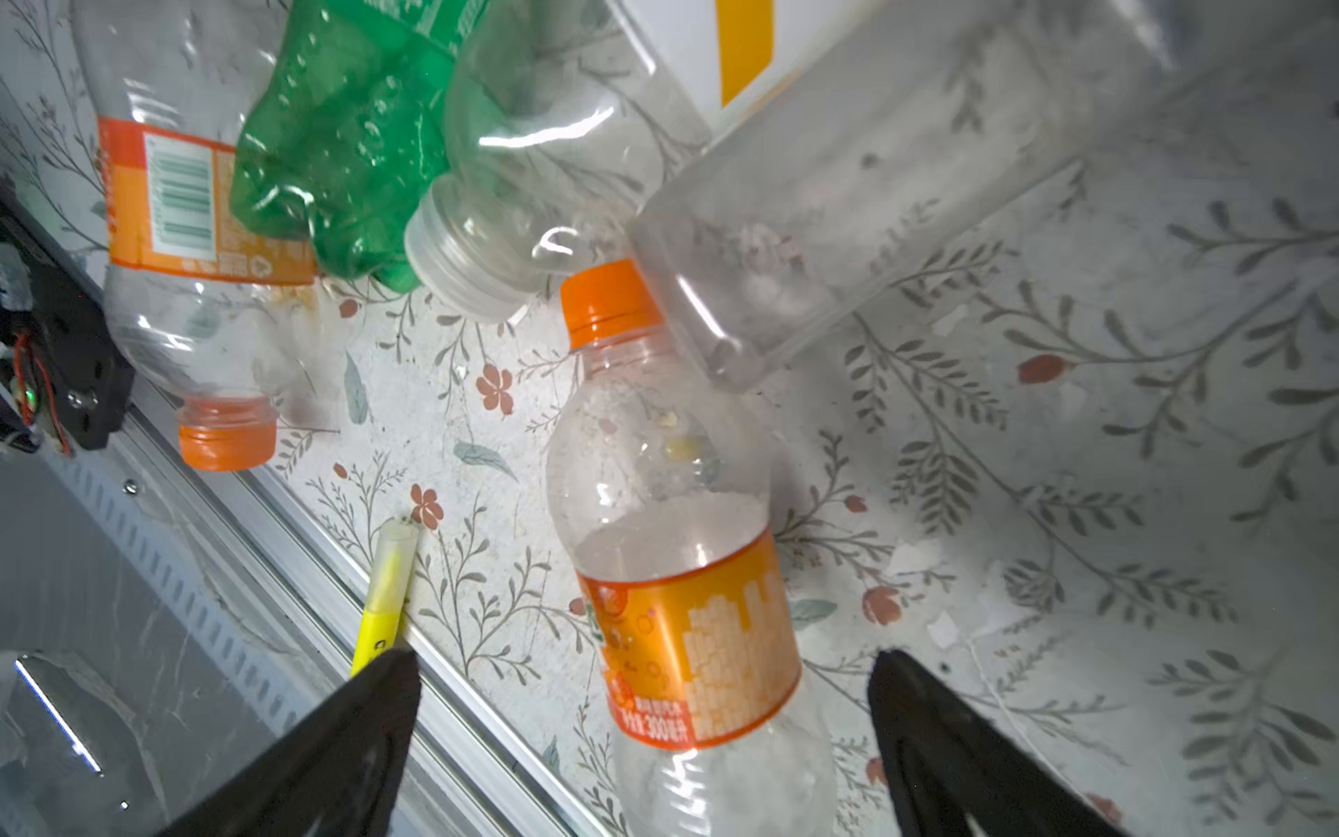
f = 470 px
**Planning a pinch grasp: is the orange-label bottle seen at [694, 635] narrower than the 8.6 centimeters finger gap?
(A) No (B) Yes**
(B)

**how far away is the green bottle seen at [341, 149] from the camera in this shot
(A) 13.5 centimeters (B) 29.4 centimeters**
(A)

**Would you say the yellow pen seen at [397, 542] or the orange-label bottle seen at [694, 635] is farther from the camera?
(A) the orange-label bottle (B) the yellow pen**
(B)

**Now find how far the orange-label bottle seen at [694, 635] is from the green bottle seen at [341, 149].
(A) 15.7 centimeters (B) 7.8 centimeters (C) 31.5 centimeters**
(A)

